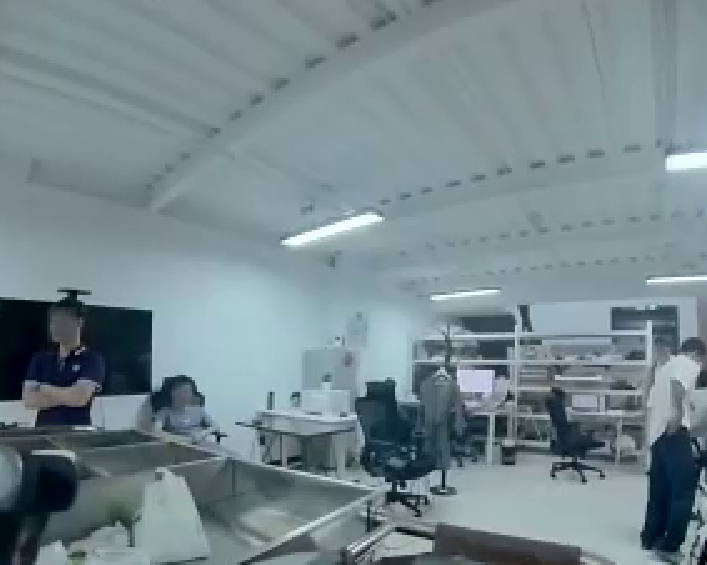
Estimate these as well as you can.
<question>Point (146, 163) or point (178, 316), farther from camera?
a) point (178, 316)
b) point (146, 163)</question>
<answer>a) point (178, 316)</answer>
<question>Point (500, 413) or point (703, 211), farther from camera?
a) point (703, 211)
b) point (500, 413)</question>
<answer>b) point (500, 413)</answer>
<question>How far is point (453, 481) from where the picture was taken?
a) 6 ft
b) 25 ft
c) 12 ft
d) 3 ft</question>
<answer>c) 12 ft</answer>
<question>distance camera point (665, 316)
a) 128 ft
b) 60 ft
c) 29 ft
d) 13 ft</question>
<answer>d) 13 ft</answer>
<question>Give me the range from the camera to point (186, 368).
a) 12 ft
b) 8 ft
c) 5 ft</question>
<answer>a) 12 ft</answer>
